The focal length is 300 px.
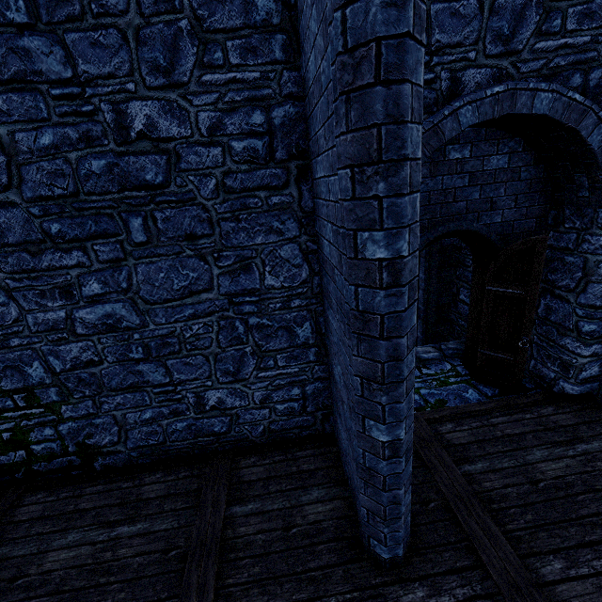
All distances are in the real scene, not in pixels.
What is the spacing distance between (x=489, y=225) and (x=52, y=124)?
218 inches

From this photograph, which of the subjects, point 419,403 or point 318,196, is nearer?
point 318,196

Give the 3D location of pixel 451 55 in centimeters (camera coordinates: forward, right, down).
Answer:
(311, 155, -254)

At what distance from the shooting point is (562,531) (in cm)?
313

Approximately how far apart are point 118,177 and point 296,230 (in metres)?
1.98

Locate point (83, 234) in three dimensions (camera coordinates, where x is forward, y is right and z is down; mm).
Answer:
(3359, -2430, -740)

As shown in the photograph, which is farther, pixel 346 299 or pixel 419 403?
pixel 419 403

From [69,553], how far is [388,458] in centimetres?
387

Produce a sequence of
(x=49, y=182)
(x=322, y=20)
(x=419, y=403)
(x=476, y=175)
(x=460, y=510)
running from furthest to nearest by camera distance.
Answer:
(x=419, y=403)
(x=476, y=175)
(x=460, y=510)
(x=49, y=182)
(x=322, y=20)

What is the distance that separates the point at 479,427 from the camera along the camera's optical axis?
4504 millimetres

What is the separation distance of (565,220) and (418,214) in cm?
388

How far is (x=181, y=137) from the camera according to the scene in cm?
313

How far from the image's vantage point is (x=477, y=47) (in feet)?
10.2

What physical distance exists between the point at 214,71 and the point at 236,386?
145 inches

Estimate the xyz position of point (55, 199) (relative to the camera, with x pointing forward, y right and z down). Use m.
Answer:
(3.22, -2.62, -1.08)

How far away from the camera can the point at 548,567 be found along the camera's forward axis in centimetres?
287

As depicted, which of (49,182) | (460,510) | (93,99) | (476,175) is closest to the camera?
(93,99)

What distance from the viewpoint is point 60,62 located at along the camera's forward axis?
2.83 metres

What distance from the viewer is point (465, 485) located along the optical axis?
3.66 meters

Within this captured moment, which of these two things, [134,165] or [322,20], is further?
[134,165]

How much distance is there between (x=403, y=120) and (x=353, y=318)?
124cm

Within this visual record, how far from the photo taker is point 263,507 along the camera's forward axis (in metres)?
3.72

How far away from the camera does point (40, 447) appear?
425 centimetres
